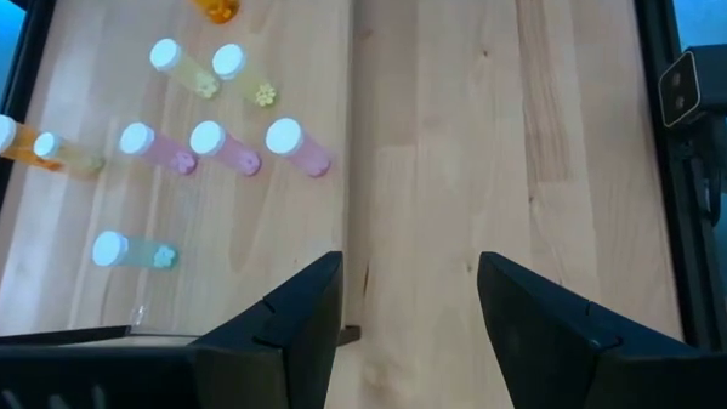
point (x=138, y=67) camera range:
491 millimeters
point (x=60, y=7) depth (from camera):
568 millimeters
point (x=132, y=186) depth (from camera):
446 millimeters
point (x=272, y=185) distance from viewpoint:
341 millimeters
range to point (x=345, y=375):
327 millimeters
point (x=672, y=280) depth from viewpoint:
278 millimeters
